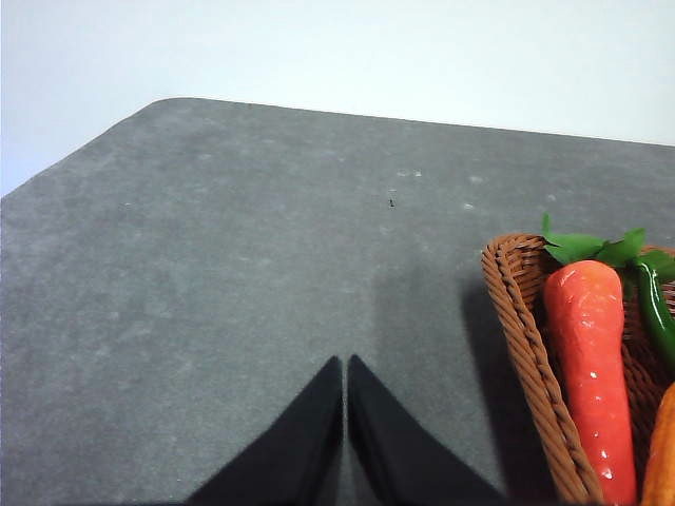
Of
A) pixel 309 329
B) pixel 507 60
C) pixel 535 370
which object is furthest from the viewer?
pixel 507 60

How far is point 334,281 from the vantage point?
0.36 metres

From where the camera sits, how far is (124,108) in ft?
2.42

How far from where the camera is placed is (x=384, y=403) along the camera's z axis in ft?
0.33

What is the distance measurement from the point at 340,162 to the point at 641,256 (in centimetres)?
34.9

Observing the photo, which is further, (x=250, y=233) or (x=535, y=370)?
(x=250, y=233)

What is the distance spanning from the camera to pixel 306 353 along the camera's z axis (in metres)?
0.30

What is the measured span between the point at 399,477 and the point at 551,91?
2.409 ft

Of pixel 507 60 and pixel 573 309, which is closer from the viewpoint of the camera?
pixel 573 309

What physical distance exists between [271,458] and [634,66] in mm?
780

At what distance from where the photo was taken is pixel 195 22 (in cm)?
66.8

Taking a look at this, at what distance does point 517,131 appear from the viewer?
73.6 centimetres

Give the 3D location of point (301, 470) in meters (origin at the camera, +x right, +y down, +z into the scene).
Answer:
(-0.008, 0.034, 0.075)

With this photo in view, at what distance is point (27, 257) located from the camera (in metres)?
0.35

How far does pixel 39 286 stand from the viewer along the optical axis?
327 millimetres

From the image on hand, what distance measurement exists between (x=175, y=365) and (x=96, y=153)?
34.5 cm

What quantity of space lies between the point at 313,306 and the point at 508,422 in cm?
14.5

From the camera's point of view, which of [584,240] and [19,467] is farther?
[584,240]

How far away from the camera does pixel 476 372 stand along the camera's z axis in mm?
295

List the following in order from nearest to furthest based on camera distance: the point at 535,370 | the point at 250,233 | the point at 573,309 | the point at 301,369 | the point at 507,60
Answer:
the point at 535,370 < the point at 573,309 < the point at 301,369 < the point at 250,233 < the point at 507,60

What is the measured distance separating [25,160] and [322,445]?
2.964 feet

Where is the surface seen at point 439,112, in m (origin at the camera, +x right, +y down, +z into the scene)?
(0.132, -0.210, 0.718)

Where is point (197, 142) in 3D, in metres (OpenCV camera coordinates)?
(-0.186, -0.133, 0.583)
